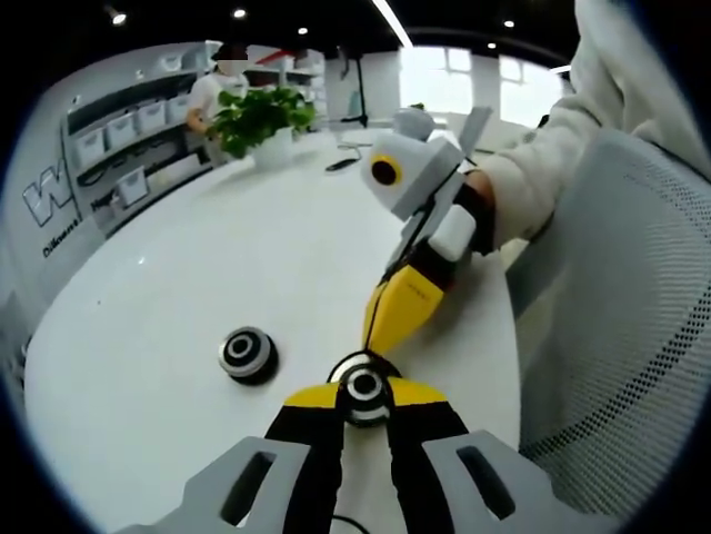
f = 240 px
farther from viewpoint the spot at pixel 502,175 vs the spot at pixel 399,303 ... The spot at pixel 502,175.
the spot at pixel 279,179 z distance from camera ... 21.7 in.
the spot at pixel 399,300 z-depth ... 4.8 in.
nearer item, the spot at pixel 340,347 vs the spot at pixel 499,444 ... The spot at pixel 499,444.
the spot at pixel 440,199 camera depth ... 6.2 in.
the spot at pixel 340,347–the spot at pixel 499,444 distance ... 5.1 in.
